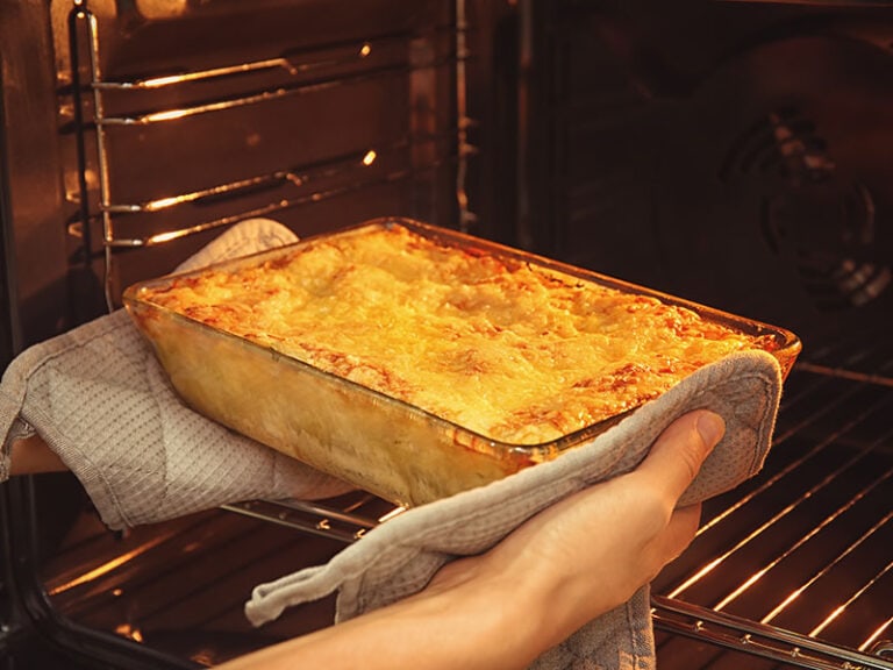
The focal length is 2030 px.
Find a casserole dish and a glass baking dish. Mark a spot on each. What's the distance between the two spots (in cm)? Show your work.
Casserole dish: at (422, 354), depth ≈ 95.7 cm
Glass baking dish: at (361, 410), depth ≈ 90.9 cm
Gap across the image ≈ 3.7 cm
Depth gap = 95.7 - 90.9 = 4.8 cm
Total distance = sqrt(gap across the image^2 + depth gap^2) = sqrt(3.7^2 + 4.8^2) = 6.1 cm
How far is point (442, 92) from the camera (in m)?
1.220
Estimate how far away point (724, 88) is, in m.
1.161
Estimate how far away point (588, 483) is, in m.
0.835
